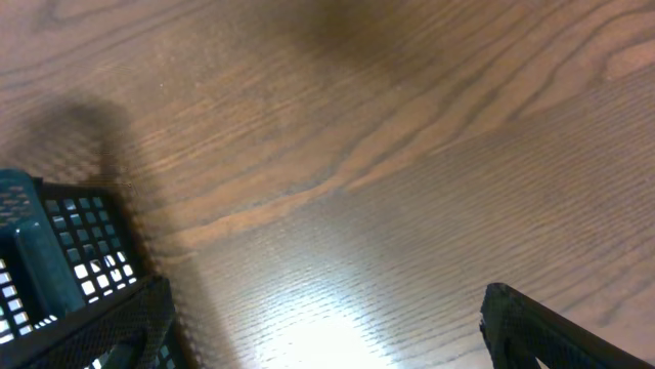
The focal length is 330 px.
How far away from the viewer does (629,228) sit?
0.857 feet

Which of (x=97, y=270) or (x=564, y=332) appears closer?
(x=564, y=332)

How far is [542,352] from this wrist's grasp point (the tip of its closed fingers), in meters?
0.05

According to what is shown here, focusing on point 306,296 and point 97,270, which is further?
point 306,296

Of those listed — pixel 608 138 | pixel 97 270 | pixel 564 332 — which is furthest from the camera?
pixel 608 138

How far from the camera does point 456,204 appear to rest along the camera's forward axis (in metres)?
0.27

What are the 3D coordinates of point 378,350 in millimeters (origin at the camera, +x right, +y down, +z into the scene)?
(45, 141, 280)

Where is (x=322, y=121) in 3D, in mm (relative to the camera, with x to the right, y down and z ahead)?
(-1, -51, 277)

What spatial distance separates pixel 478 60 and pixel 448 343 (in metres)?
0.23

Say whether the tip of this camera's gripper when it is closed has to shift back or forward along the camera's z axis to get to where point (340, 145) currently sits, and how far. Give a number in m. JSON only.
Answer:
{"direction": "forward", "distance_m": 0.182}

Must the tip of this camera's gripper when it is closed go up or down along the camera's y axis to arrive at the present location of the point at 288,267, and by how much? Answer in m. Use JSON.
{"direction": "down", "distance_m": 0.037}

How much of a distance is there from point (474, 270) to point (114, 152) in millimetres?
325

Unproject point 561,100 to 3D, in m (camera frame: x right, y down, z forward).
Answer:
(0.189, -0.065, 0.262)

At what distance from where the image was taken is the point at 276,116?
0.28 m

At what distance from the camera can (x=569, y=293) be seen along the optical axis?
0.873ft

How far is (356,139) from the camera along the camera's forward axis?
0.28 meters

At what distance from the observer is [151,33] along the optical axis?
285mm

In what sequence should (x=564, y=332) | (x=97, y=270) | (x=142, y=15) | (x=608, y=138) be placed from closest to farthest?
(x=564, y=332), (x=97, y=270), (x=608, y=138), (x=142, y=15)

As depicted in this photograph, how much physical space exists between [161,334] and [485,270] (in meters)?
0.25

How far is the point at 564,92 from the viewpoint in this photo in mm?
262

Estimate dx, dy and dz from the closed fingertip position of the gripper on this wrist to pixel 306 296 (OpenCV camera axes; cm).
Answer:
(-1.5, 6.2, 18.8)

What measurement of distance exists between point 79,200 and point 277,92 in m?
0.17

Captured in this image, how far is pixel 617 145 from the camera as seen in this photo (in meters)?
0.26

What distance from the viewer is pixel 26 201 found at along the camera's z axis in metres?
0.26

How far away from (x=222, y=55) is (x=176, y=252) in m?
0.17

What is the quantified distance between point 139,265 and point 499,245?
0.30 m

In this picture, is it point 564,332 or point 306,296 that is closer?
point 564,332
